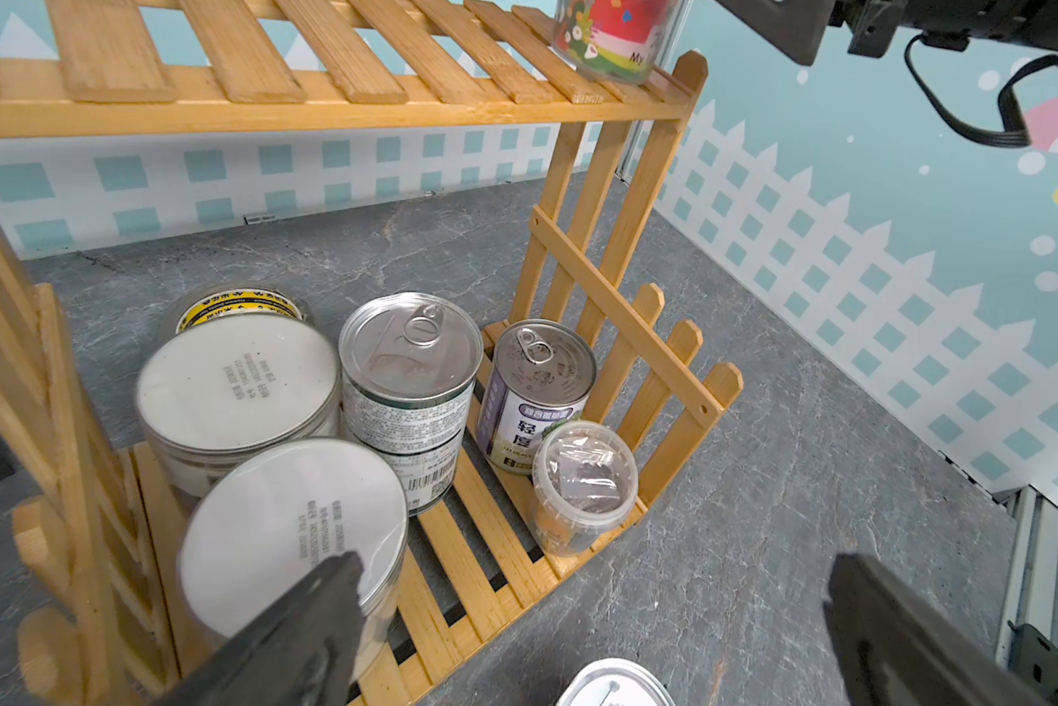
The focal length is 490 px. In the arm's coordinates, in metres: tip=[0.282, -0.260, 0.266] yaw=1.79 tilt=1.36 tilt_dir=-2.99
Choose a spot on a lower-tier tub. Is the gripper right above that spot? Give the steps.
Lower-tier tub: at (582, 478)
Where the gripper would land: below the image
Offset right in the image ≈ 0.046 m
Offset up in the image ≈ 0.135 m
Image right, in the arm's axes = (cos(yaw), sin(yaw)) = (cos(1.79), sin(1.79)) = (-0.217, 0.976)
Image up, in the arm's axes = (-sin(yaw), cos(yaw)) = (-0.976, -0.217)
Move = offset right · image right + offset up · image up = 0.046 · (-0.217, 0.976) + 0.135 · (-0.976, -0.217) = (-0.142, 0.016) m
Goal = tip + move = (0.282, -0.260) + (-0.142, 0.016) = (0.140, -0.244) m
Length of the move = √((-0.142)² + 0.016²) = 0.143 m
Lined up (within 0.02 m)? 0.143 ≥ 0.02, so no
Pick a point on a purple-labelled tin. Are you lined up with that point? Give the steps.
Purple-labelled tin: at (542, 387)
Where the gripper would land: below the image
Offset right in the image ≈ 0.012 m
Offset up in the image ≈ 0.182 m
Image right, in the arm's axes = (cos(yaw), sin(yaw)) = (cos(1.79), sin(1.79)) = (-0.217, 0.976)
Image up, in the arm's axes = (-sin(yaw), cos(yaw)) = (-0.976, -0.217)
Move = offset right · image right + offset up · image up = 0.012 · (-0.217, 0.976) + 0.182 · (-0.976, -0.217) = (-0.180, -0.028) m
Goal = tip + move = (0.282, -0.260) + (-0.180, -0.028) = (0.102, -0.288) m
Length of the move = √((-0.180)² + (-0.028)²) = 0.182 m
Lined up (within 0.02 m)? 0.182 ≥ 0.02, so no
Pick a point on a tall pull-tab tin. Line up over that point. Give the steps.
Tall pull-tab tin: at (410, 350)
Where the gripper would land: below the image
Offset right in the image ≈ -0.069 m
Offset up in the image ≈ 0.154 m
Image right, in the arm's axes = (cos(yaw), sin(yaw)) = (cos(1.79), sin(1.79)) = (-0.217, 0.976)
Image up, in the arm's axes = (-sin(yaw), cos(yaw)) = (-0.976, -0.217)
Move = offset right · image right + offset up · image up = -0.069 · (-0.217, 0.976) + 0.154 · (-0.976, -0.217) = (-0.135, -0.101) m
Goal = tip + move = (0.282, -0.260) + (-0.135, -0.101) = (0.147, -0.361) m
Length of the move = √((-0.135)² + (-0.101)²) = 0.169 m
Already lined up (within 0.02 m)? 0.169 ≥ 0.02, so no
